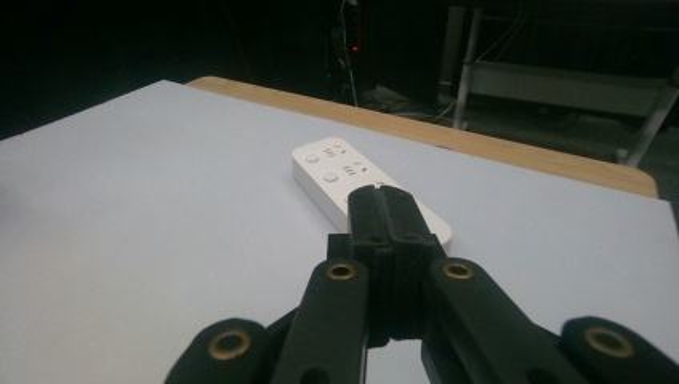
what is distance of the surface at <445, 74> to the camera
=> about 6.8 feet
how far away is the surface at <404, 39> from the camera in this shot
=> about 6.6 feet
Could you estimate how far the surface at <498, 106> is from the camera?
=> about 6.6 feet
What's the length of the vector from the surface at <404, 39> to the surface at <445, 74>?
=> about 1.1 feet
Is the surface at <80, 266> further away from the camera than the surface at <550, 144>? (Y/N)
=> N
Q: distance between the surface at <498, 106> and the surface at <172, 124>?
=> about 6.3 feet
the depth at the surface at <172, 124>?
=> about 1.7 feet
